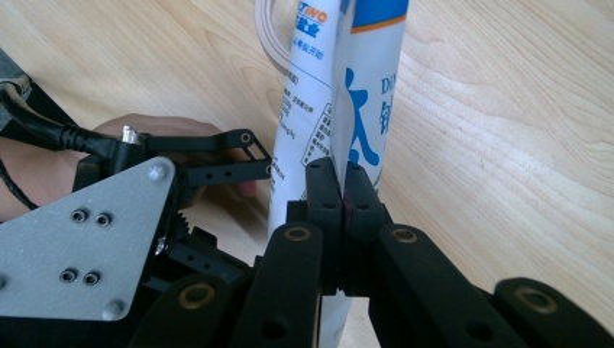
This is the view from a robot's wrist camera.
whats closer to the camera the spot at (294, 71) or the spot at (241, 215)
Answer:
The spot at (294, 71).
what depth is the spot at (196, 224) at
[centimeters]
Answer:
27.3 cm.
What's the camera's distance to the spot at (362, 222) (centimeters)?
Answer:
8.0 cm.
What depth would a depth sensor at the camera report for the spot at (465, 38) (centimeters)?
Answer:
25.7 cm.
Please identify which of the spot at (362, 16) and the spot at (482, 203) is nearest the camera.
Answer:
The spot at (362, 16).
